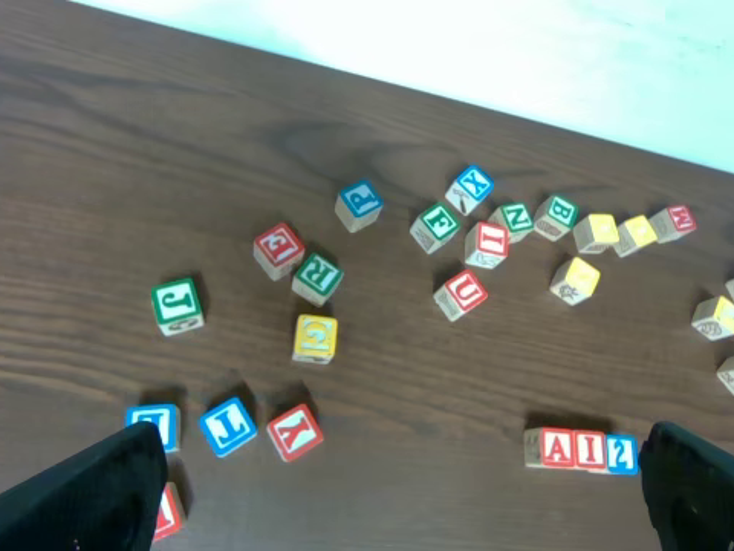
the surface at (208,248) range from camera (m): 0.422
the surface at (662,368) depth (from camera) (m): 0.472
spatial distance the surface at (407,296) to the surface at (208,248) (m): 0.173
